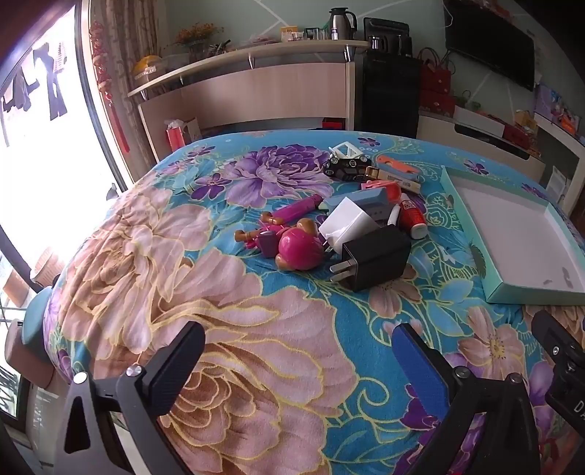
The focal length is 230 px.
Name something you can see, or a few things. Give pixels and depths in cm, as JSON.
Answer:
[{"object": "orange-topped block", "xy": [399, 168], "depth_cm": 30.1}, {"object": "red-and-white tube", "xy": [413, 216], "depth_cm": 22.3}, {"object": "black charger", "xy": [375, 256], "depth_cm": 16.3}, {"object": "toy car", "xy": [346, 166], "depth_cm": 29.2}, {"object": "white charger", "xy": [347, 219], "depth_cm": 19.1}]

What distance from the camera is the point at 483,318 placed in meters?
0.15

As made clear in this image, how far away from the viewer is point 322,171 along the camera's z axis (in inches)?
13.15

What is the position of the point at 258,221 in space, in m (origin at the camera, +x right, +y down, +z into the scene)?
(-0.045, -0.041, 0.255)

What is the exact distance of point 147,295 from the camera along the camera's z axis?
19.6 centimetres

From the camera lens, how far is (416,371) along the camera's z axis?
2.95 inches

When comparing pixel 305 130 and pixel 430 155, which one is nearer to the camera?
pixel 430 155

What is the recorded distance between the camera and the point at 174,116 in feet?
3.96

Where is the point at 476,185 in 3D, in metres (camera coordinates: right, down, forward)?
(0.309, -0.125, 0.279)

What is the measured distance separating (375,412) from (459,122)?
1681 millimetres

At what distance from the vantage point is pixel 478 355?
128 mm

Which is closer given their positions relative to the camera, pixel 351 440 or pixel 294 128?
pixel 351 440

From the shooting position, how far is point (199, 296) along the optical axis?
19.0 cm

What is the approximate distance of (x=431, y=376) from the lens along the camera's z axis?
0.06 meters

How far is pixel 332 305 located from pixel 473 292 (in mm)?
144

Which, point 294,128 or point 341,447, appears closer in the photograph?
point 341,447

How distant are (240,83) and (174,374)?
1689 mm

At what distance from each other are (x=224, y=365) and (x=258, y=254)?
0.363 feet
